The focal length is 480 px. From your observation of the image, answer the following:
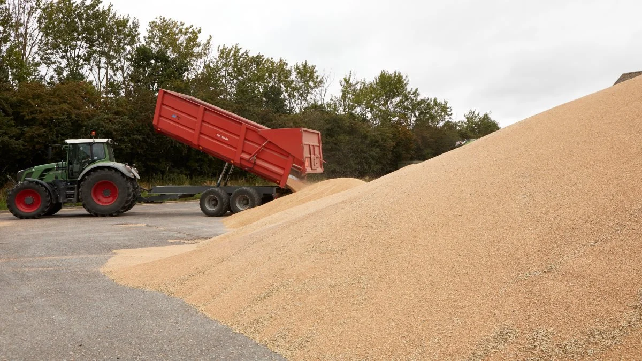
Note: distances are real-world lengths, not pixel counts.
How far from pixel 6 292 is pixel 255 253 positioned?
266cm

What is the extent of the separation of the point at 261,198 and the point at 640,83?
941 cm

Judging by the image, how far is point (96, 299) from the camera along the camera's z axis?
4.82 meters

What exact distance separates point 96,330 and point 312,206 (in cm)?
457

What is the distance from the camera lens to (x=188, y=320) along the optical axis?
4086 millimetres

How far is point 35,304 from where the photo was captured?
468 cm

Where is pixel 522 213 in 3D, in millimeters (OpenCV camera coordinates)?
(1652, 268, 3977)

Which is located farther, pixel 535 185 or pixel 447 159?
pixel 447 159

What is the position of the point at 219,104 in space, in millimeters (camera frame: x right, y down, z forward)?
(-5241, -3928, 25062)

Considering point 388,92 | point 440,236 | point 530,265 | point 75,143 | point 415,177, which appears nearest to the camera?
point 530,265

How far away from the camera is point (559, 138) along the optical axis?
5012 millimetres

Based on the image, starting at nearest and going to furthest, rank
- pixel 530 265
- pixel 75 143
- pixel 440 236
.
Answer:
pixel 530 265, pixel 440 236, pixel 75 143

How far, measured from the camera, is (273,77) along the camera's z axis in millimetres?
41344

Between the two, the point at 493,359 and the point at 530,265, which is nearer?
the point at 493,359

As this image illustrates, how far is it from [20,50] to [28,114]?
1032 centimetres

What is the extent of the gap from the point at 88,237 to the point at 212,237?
2291 mm

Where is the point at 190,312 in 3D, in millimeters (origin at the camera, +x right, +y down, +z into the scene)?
(-1160, 1172, 4301)

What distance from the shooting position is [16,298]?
4906 millimetres

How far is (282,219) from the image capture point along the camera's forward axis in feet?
26.3

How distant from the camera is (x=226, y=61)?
119ft

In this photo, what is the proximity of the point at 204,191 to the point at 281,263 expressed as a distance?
931 centimetres

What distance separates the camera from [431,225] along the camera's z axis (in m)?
4.36

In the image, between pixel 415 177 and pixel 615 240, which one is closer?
pixel 615 240
